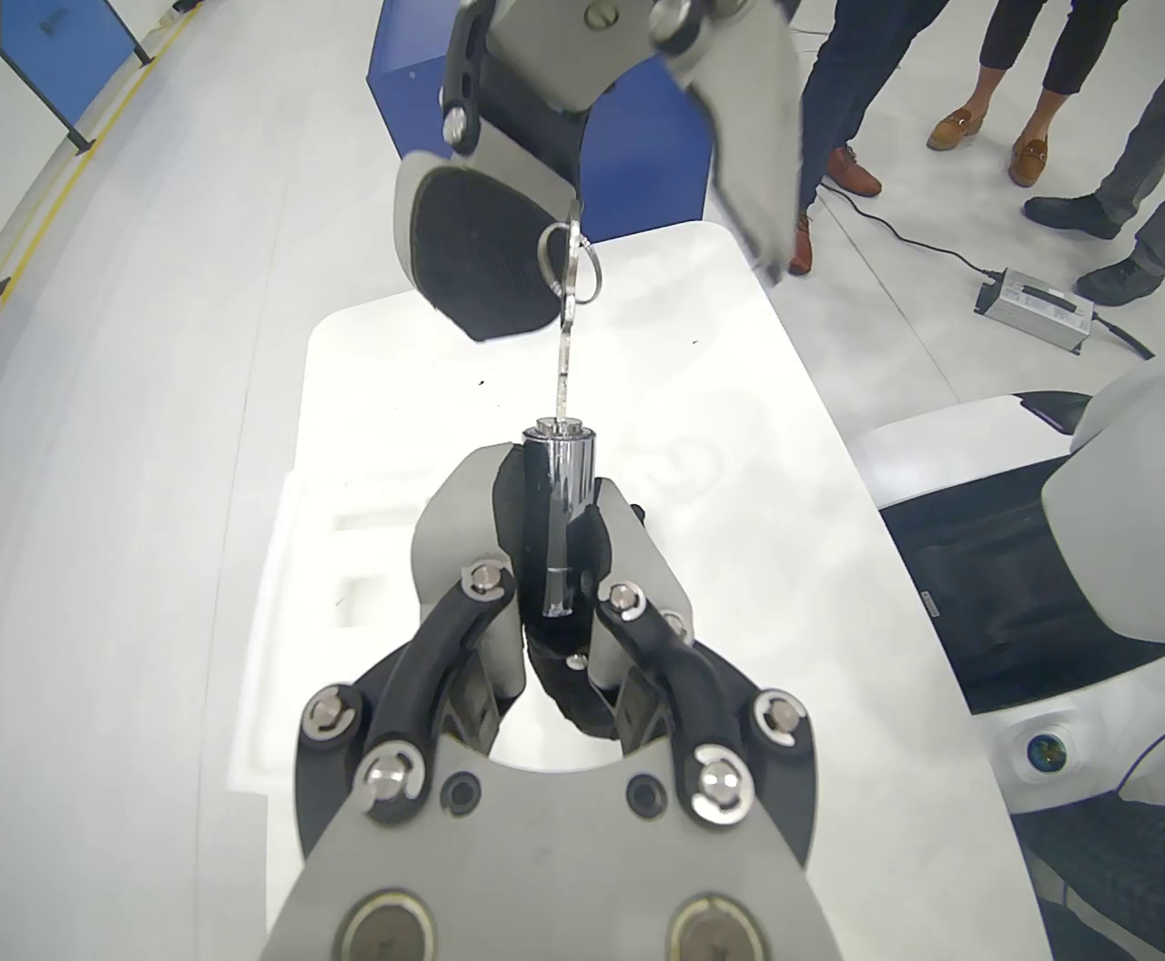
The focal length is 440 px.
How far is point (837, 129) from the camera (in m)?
1.156
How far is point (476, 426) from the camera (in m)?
0.504
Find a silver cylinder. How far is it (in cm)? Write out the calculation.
Pixel: (560, 449)
Edge pixels: (559, 419), (559, 617)
Apparent size = 617 - 419 = 198 px
Physical size ~ 4.8 cm
Depth = focal length * physical size / apparent size = 440 * 4.8 / 198 = 10.7 cm
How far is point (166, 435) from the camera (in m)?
1.396
